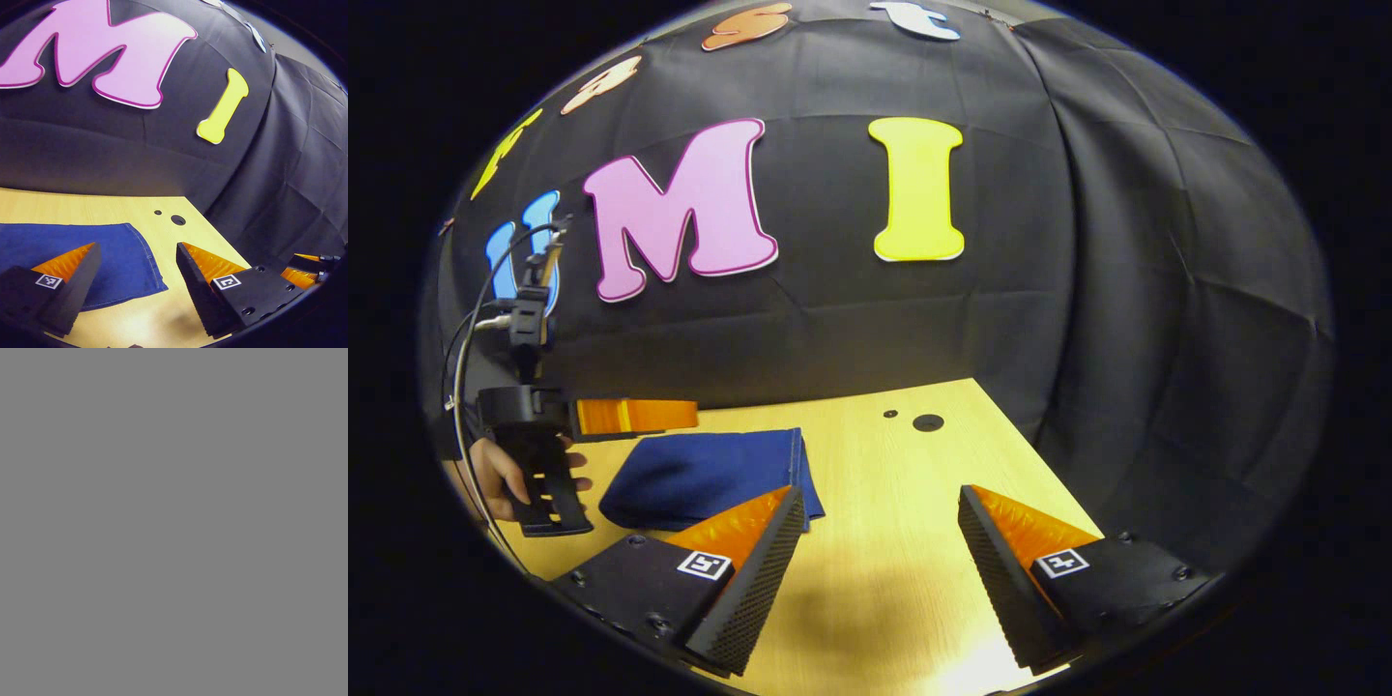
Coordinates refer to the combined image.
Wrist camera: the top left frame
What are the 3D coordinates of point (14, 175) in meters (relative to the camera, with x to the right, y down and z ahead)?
(-0.390, 0.001, 0.229)

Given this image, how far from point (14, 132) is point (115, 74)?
0.776ft

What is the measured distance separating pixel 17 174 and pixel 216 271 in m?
0.445

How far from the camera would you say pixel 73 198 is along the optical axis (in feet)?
1.294

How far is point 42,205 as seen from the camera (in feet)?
1.034

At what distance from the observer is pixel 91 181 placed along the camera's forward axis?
0.363 m

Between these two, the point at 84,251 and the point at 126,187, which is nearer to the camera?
the point at 84,251

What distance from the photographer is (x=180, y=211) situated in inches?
22.14

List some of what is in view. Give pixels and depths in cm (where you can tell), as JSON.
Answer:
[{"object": "blue jeans", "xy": [24, 244]}, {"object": "wooden table", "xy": [24, 208], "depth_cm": 26.7}]

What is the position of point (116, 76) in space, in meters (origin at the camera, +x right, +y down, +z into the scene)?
(-0.091, -0.202, 0.212)

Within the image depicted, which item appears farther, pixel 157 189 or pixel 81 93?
pixel 157 189

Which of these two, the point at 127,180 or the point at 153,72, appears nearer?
the point at 153,72

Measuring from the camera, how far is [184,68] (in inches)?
10.66

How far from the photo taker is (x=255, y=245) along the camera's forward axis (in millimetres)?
608

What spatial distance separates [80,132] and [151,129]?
15.4 cm

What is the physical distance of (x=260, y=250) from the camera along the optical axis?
592mm

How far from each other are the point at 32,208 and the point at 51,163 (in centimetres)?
18.0

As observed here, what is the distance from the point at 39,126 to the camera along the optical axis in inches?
7.66
